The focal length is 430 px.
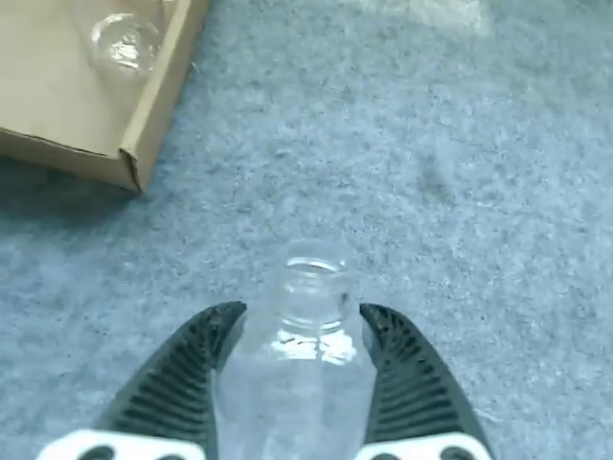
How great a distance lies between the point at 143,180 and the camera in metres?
0.19

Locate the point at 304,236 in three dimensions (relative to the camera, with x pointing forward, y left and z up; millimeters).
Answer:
(212, 7, -3)

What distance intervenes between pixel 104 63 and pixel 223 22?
2.61 inches

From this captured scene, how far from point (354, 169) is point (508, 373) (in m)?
0.13

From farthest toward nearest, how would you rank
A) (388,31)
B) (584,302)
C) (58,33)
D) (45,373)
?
(388,31), (584,302), (58,33), (45,373)

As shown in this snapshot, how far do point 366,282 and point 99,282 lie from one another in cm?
12.1

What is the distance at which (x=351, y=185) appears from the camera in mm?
224

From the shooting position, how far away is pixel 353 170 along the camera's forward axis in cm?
22.7

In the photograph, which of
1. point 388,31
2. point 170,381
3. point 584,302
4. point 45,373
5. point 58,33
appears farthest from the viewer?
point 388,31

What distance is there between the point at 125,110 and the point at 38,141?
53 millimetres

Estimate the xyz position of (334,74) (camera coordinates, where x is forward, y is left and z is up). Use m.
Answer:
(0.242, -0.010, 0.087)

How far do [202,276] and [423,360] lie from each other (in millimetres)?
126

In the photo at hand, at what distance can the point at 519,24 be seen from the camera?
284 mm

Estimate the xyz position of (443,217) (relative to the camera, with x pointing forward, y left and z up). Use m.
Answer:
(0.231, -0.068, 0.007)

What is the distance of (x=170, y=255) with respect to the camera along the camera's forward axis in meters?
0.20

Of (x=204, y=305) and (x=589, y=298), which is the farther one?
(x=589, y=298)

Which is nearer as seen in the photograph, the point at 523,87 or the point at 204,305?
the point at 204,305

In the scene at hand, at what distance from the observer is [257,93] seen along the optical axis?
8.98 inches

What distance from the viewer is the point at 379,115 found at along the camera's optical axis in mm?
240

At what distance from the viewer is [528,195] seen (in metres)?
0.25

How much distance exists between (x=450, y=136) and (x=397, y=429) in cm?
19.8

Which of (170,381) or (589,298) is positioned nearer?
(170,381)

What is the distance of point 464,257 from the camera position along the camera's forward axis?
8.95 inches
